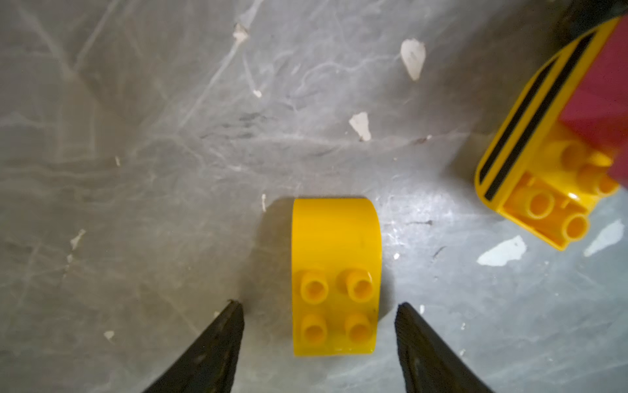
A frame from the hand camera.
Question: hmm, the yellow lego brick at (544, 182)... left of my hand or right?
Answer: right

